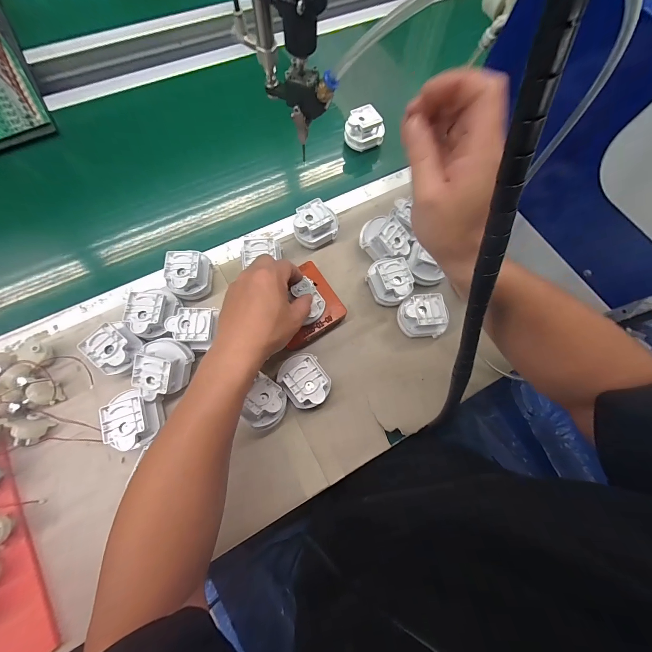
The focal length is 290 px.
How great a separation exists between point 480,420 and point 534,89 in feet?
2.964

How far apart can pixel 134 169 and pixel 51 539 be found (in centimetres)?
79.8

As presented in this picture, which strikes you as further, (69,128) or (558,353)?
(69,128)

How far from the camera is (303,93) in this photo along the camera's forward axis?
0.237 meters

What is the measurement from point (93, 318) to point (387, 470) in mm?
466

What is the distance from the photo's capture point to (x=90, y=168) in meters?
0.676

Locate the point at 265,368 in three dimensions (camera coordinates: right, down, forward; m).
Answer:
(-0.079, 0.056, 0.375)

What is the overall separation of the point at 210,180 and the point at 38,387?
29.65 inches

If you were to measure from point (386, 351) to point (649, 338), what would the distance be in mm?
794

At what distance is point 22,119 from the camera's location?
504 millimetres

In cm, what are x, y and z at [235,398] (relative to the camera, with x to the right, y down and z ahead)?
(-8.1, 6.5, 25.7)

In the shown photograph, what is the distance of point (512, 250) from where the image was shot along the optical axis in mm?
427

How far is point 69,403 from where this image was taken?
0.375m

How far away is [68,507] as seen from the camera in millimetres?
343

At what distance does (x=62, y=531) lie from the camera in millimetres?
335

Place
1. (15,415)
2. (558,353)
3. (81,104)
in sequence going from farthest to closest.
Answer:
1. (81,104)
2. (15,415)
3. (558,353)

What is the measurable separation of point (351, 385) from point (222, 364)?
0.717 feet

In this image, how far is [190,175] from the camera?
2.811 feet

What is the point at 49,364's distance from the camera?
1.244 feet

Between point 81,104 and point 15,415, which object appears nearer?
point 15,415

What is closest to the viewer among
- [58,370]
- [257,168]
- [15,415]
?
[15,415]

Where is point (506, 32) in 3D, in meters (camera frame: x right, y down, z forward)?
(0.190, -0.308, 0.303)

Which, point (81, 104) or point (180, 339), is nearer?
point (180, 339)
